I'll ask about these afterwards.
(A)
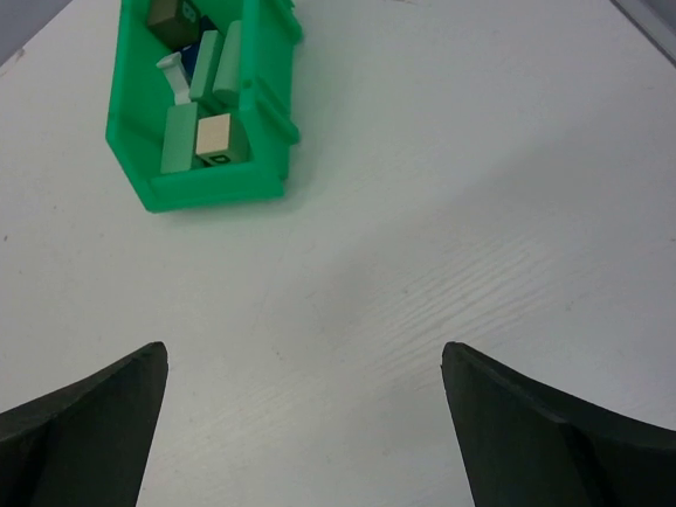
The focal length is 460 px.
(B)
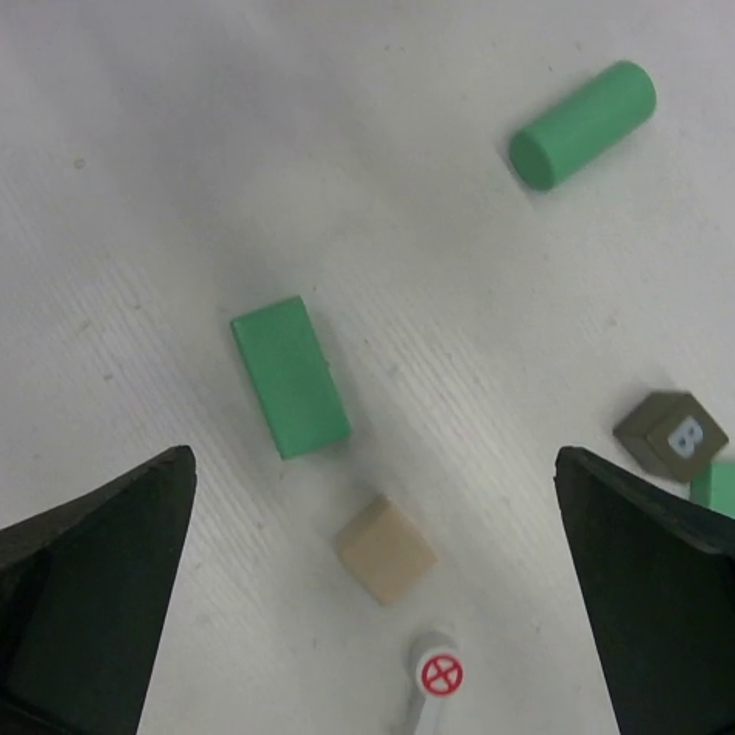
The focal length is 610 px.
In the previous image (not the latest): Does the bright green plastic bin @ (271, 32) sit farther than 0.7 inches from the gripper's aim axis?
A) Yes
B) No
A
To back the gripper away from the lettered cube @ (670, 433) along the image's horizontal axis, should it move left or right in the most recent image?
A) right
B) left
B
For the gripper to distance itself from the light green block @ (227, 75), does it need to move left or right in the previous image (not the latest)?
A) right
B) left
A
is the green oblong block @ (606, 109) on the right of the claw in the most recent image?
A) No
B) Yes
B
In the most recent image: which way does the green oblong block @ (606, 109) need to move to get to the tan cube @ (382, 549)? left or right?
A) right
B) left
B
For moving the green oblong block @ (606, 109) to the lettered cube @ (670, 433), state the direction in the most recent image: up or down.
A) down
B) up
A
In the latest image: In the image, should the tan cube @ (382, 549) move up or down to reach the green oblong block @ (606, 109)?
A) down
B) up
B
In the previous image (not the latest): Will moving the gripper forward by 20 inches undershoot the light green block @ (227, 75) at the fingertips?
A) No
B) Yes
A
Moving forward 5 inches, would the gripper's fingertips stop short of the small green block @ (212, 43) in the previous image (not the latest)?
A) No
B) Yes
B
